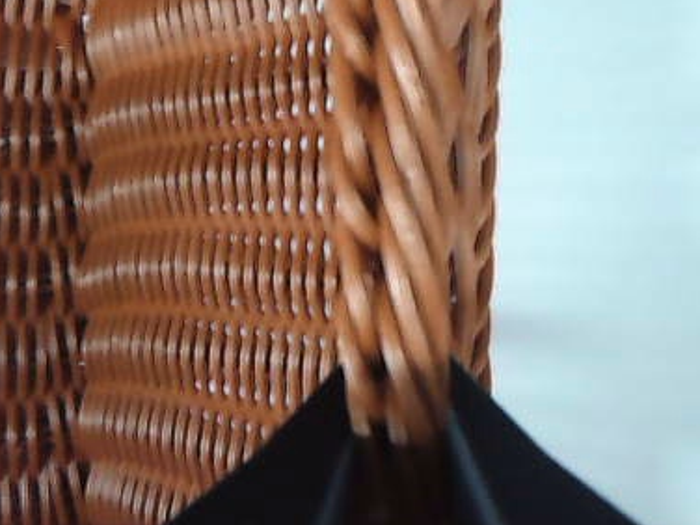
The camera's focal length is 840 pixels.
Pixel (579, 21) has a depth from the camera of 30.1 centimeters.
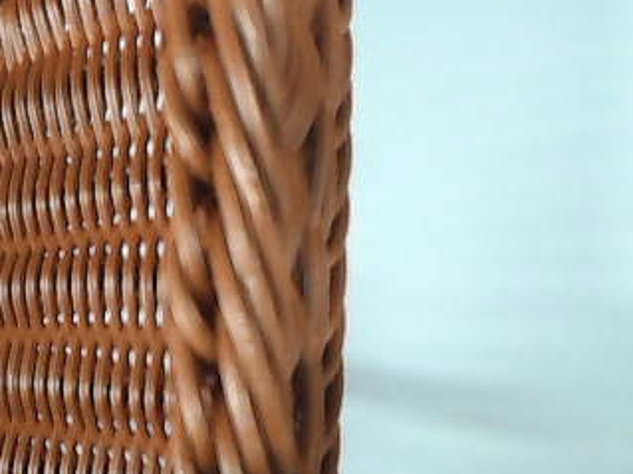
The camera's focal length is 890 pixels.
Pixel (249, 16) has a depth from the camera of 10.8 centimeters.
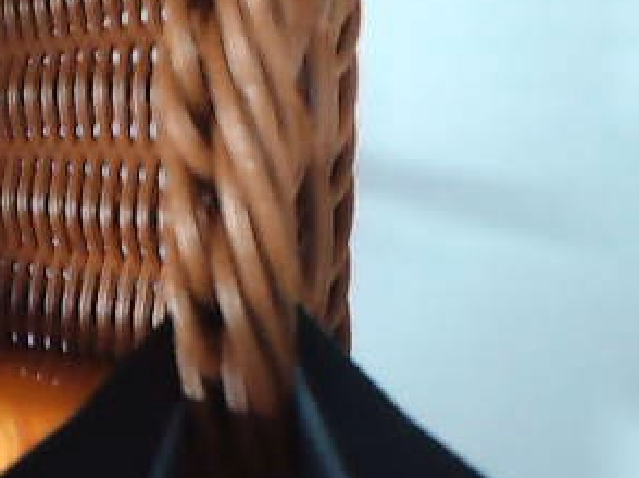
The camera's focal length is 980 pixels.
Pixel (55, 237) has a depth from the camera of 20.7 centimeters.
